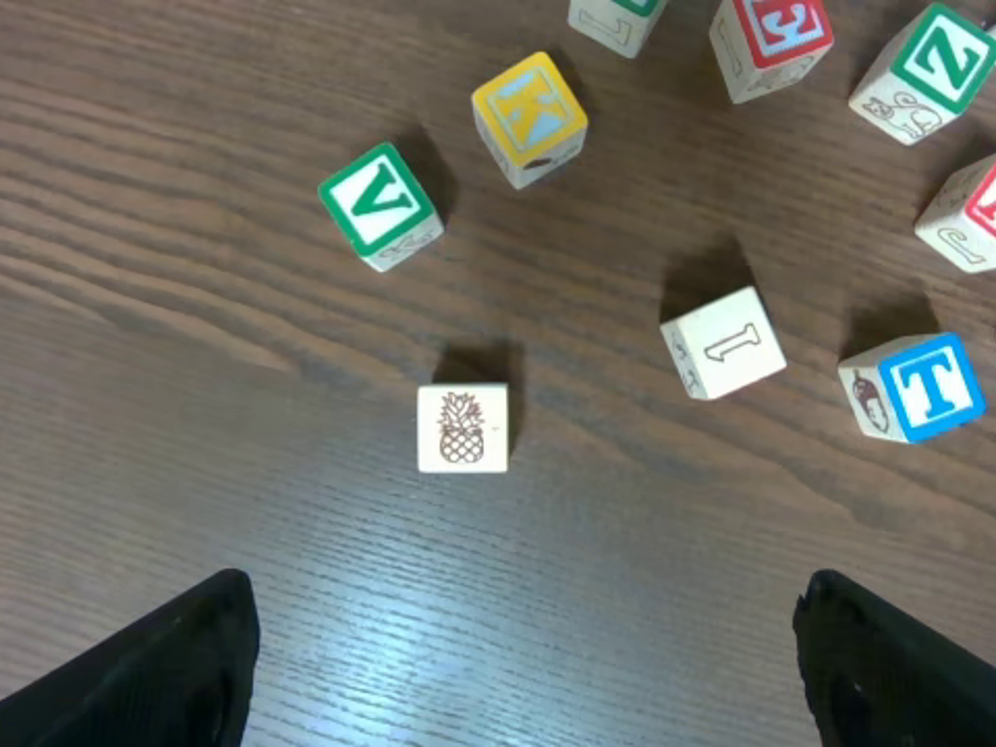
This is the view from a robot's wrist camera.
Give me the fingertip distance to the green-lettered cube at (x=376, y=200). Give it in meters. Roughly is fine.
Around 0.17 m
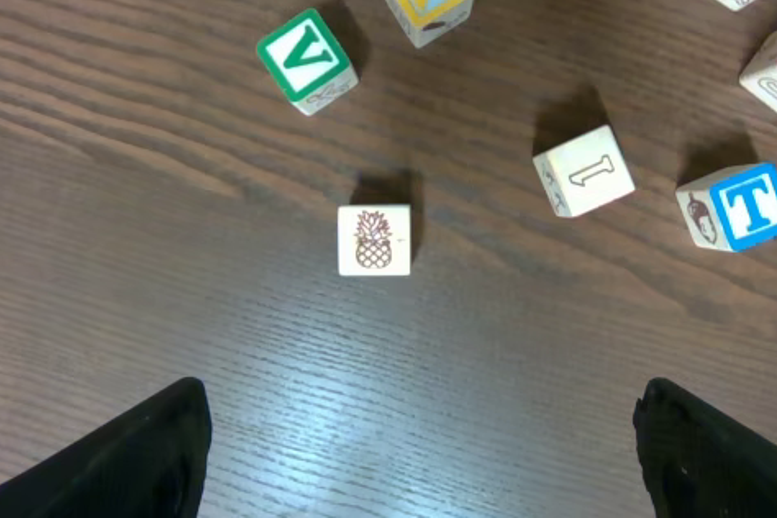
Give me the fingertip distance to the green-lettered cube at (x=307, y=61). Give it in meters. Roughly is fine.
Around 0.17 m
